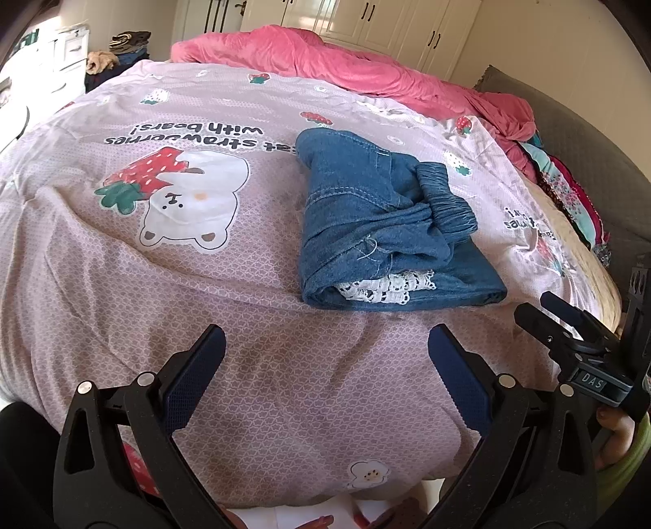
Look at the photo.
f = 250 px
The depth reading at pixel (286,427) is 10.4 cm.
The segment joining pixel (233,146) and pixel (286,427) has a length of 27.8 cm.
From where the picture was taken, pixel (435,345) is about 10.2 cm away.
